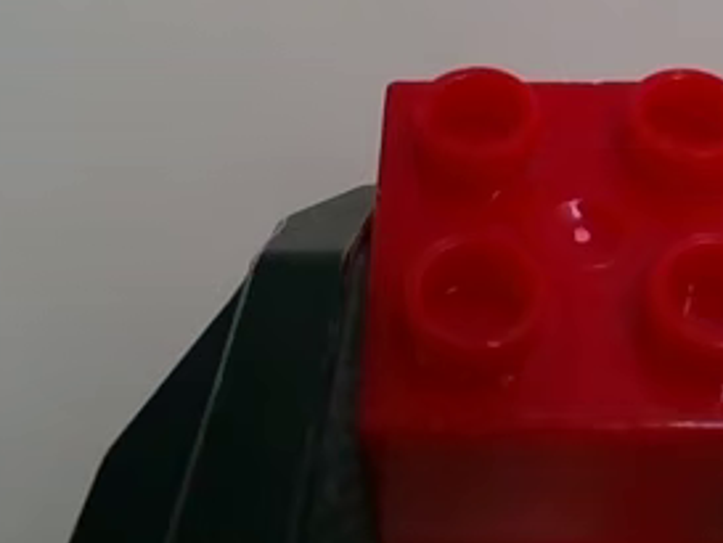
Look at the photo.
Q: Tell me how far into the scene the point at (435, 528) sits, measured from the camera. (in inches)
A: 3.1in
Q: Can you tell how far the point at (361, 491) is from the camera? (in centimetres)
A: 7.1cm
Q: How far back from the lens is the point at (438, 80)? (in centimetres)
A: 7.6cm
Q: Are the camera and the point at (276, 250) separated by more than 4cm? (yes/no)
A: yes
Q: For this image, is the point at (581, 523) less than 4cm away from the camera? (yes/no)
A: no
